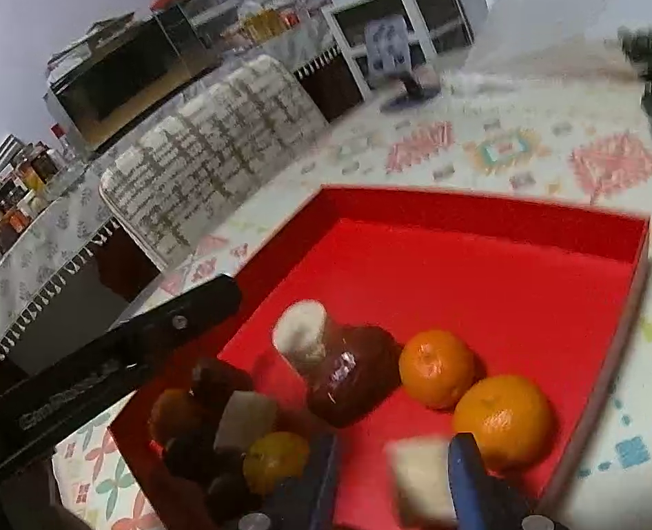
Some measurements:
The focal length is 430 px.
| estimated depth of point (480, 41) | 433 millimetres |
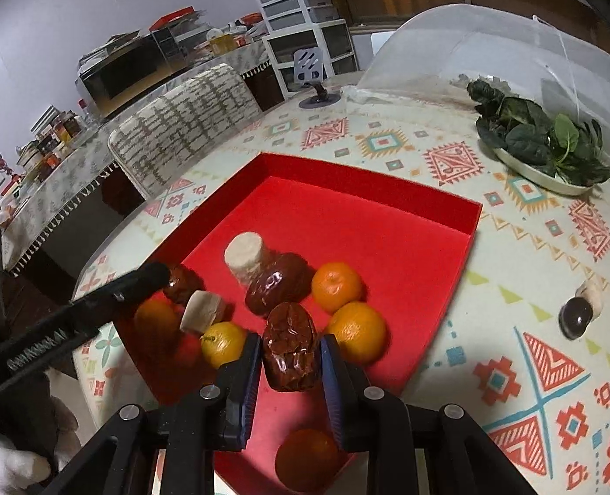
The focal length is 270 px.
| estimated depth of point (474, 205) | 168 millimetres |
